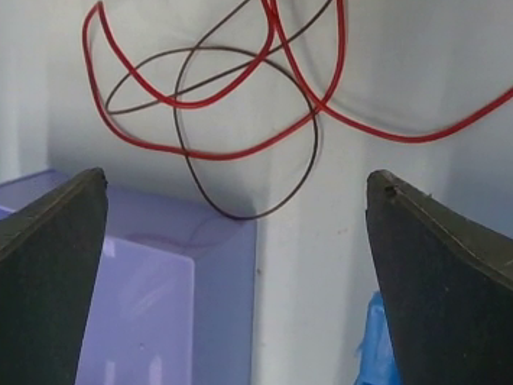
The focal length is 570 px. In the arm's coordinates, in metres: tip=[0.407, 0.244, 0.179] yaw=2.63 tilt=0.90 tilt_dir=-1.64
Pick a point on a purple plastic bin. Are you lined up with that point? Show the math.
Purple plastic bin: at (164, 381)
Spot straight below the gripper: (386, 122)
Offset right in the picture ≈ -0.148 m
Offset up in the picture ≈ -0.182 m
Picture right, in the arm's axes = (cos(yaw), sin(yaw)) = (cos(2.63), sin(2.63)) = (-0.872, 0.490)
Picture up, in the arm's axes = (-sin(yaw), cos(yaw)) = (-0.490, -0.872)
Move = offset right × picture right + offset up × picture up = -0.148 × (-0.872, 0.490) + (-0.182) × (-0.490, -0.872) = (0.218, 0.086) m
New position = tip + move = (0.407, 0.244) + (0.218, 0.086) = (0.625, 0.330) m
Distance to move = √(0.218² + 0.086²) = 0.234 m
Lined up (within 0.02 m)? 0.234 ≥ 0.02, so no
